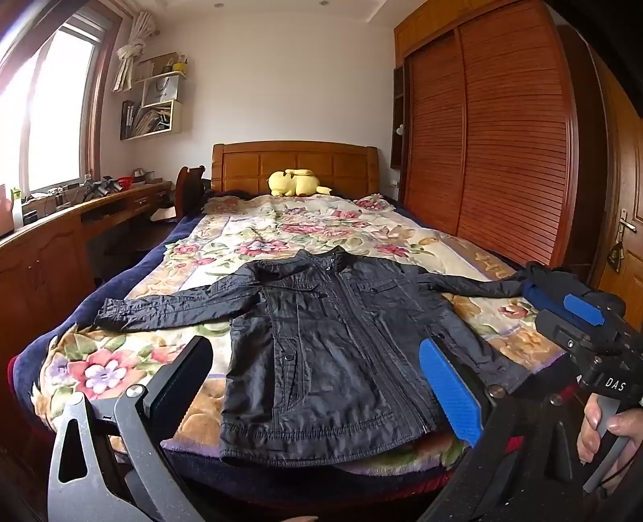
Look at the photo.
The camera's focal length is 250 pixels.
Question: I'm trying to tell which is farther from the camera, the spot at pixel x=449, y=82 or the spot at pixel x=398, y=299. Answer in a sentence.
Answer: Comparing the spot at pixel x=449, y=82 with the spot at pixel x=398, y=299, the object at greater depth is the spot at pixel x=449, y=82.

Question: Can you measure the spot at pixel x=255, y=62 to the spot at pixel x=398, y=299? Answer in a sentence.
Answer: The spot at pixel x=255, y=62 and the spot at pixel x=398, y=299 sit about 222.0 cm from each other.

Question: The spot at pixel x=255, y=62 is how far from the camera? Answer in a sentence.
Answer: The distance from the camera to the spot at pixel x=255, y=62 is 155.1 cm.

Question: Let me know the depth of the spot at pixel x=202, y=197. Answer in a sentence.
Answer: Measured from the camera, the spot at pixel x=202, y=197 is 158.1 cm away.

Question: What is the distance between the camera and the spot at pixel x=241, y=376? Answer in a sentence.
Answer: In this image, the depth of the spot at pixel x=241, y=376 is roughly 34.5 cm.

